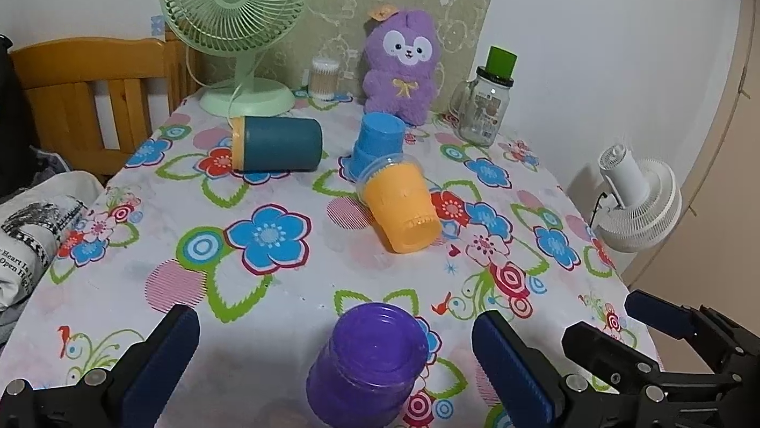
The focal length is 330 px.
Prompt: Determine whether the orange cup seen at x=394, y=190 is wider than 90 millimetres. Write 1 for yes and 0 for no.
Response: 0

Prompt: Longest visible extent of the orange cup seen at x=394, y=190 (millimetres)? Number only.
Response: 99

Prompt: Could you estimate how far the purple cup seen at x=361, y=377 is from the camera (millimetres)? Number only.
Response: 144

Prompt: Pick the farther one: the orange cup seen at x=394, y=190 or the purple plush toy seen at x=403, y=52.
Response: purple plush toy

